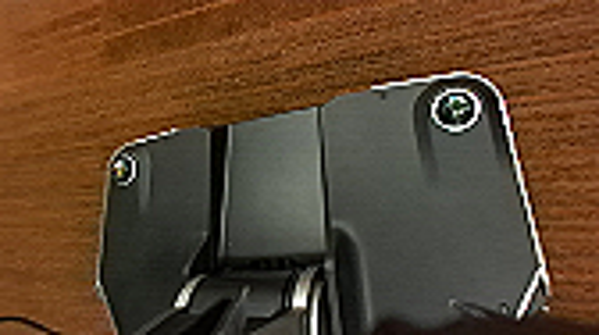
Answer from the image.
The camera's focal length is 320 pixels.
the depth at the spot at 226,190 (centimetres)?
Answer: That's 51.9 centimetres.
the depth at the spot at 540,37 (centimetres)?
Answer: That's 57.9 centimetres.
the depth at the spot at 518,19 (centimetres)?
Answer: That's 59.3 centimetres.
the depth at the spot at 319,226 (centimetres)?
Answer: That's 45.2 centimetres.
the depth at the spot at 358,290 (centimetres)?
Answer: That's 39.5 centimetres.
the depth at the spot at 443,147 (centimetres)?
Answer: That's 39.6 centimetres.
